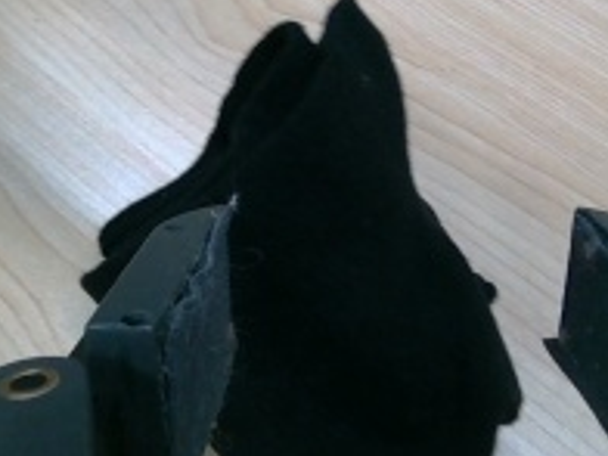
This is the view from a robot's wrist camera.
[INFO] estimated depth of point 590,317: 87mm
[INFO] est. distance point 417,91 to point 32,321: 134mm
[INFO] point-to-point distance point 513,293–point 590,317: 98mm
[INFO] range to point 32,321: 182mm
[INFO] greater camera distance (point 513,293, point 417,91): point 417,91
